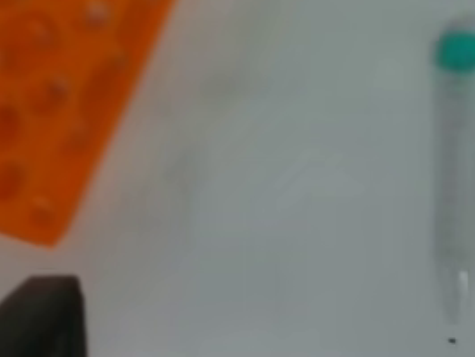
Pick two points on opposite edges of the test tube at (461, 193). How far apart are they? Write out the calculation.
Real size ~ 12.7 cm
Opposite edges: (461, 18), (461, 318)
Size in the image = 318 - 18 = 300 px
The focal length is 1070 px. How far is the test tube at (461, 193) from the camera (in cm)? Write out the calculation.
Depth = focal length * real size / size in the image = 1070 * 12.7 / 300 = 45.3 cm
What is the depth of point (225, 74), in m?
0.459
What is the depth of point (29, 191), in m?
0.405
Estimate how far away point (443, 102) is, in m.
0.446
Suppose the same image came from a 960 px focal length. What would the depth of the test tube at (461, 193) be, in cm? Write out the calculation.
Depth = focal length * real size / size in the image = 960 * 12.7 / 300 = 40.6 cm
